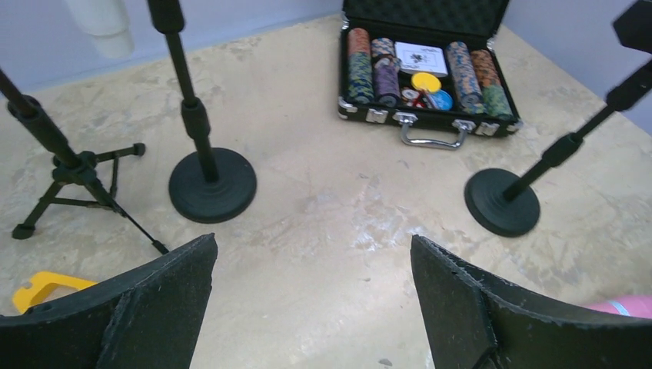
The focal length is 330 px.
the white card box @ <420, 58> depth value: 59.7 centimetres
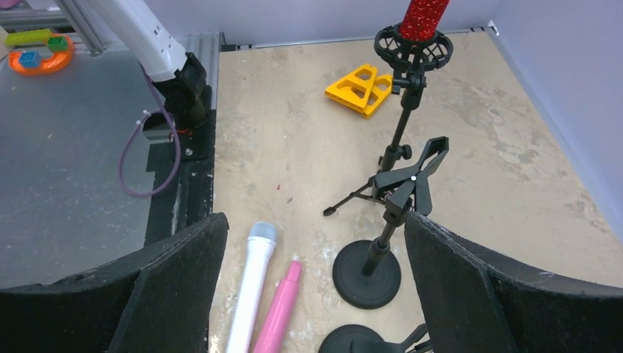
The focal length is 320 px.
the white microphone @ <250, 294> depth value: 47.2 centimetres
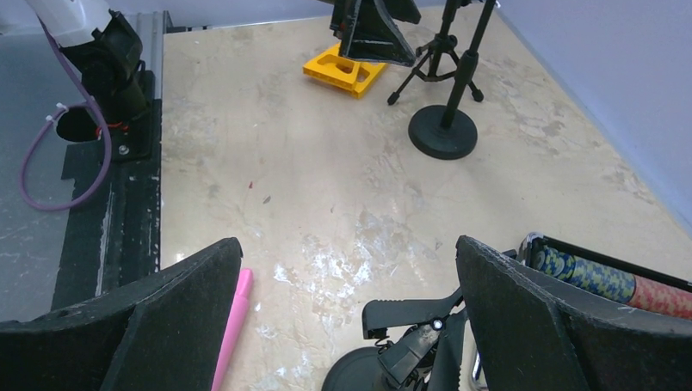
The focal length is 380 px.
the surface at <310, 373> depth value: 39.4 centimetres
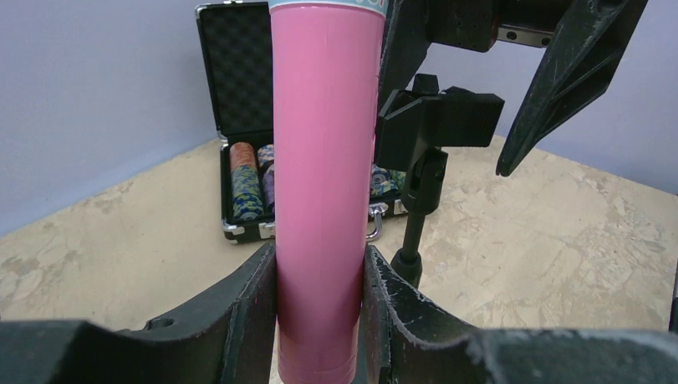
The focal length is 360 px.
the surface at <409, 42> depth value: 21.6 centimetres
